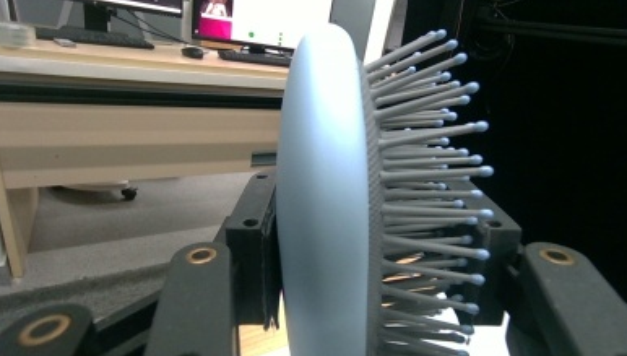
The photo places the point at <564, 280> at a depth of 0.06 meters.
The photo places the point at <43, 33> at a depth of 1.12 meters.
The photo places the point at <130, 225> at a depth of 1.54 meters.
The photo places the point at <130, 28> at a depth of 1.49 meters.
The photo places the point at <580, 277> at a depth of 0.06 meters.
